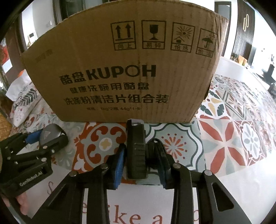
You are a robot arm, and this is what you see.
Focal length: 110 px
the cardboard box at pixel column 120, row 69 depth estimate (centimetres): 8.3
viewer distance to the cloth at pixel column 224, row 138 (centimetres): 13.0
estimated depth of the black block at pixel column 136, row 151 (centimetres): 10.6
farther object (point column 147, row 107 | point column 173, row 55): point column 147, row 107
